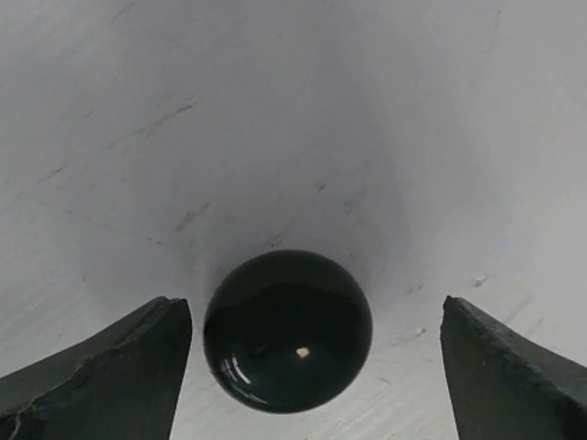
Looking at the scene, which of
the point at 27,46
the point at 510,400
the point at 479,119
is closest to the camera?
the point at 510,400

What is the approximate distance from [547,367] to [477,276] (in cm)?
8.7

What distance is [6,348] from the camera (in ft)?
0.510

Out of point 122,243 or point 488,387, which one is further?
point 122,243

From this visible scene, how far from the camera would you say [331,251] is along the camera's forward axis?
0.165 meters

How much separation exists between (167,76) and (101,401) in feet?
0.282

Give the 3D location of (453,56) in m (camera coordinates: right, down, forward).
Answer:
(0.046, -0.047, 0.157)

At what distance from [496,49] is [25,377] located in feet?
0.475

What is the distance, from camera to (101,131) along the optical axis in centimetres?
14.6

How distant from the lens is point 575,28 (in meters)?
0.161

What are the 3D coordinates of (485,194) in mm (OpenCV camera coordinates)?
(60, -8, 170)

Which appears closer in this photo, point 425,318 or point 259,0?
point 259,0

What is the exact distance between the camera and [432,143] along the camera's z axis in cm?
16.2

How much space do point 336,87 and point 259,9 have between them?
2.9 centimetres

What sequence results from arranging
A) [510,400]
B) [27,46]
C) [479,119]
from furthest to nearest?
[479,119] → [27,46] → [510,400]

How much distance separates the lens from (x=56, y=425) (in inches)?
3.04

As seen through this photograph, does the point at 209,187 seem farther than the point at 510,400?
Yes

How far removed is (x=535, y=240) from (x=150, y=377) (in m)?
0.128

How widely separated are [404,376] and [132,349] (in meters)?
0.104

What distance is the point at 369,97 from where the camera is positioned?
156 mm

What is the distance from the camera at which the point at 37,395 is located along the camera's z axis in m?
0.080

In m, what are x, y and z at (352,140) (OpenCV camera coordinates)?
(0.017, -0.023, 0.158)

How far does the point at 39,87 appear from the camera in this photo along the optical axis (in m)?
0.141
